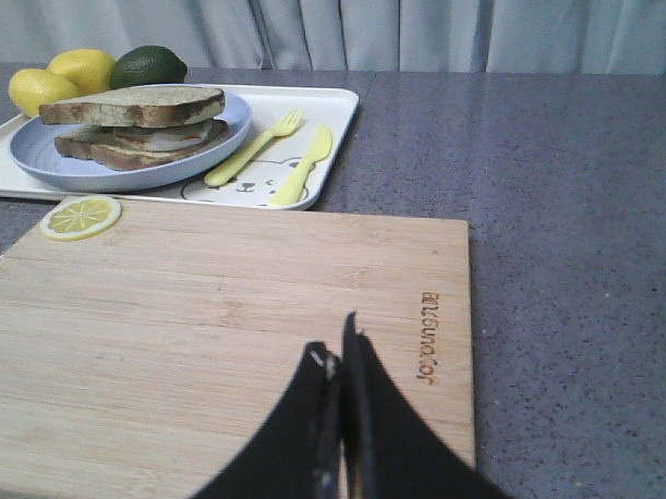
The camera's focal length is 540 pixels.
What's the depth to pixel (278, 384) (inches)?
It's 11.2 in away.
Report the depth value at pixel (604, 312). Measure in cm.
Approximately 33.8 cm.
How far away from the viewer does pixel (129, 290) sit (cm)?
Somewhere near 34.9 cm.
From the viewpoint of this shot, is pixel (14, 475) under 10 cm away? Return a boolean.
False
